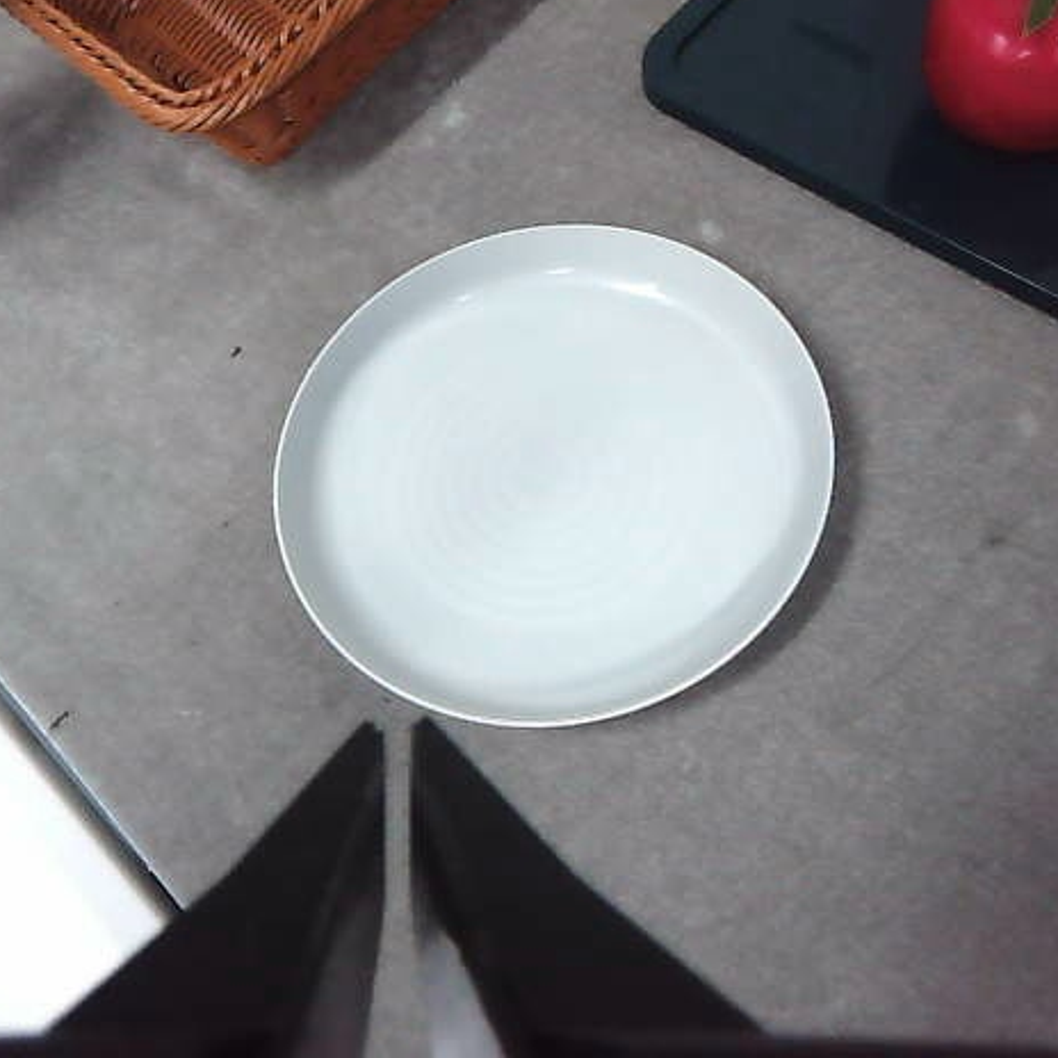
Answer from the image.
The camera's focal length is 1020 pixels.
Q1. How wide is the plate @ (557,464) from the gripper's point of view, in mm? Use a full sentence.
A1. The estimated width of the plate @ (557,464) is 185mm.

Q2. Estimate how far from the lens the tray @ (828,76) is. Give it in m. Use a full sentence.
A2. The tray @ (828,76) has a depth from the camera of 0.391m.

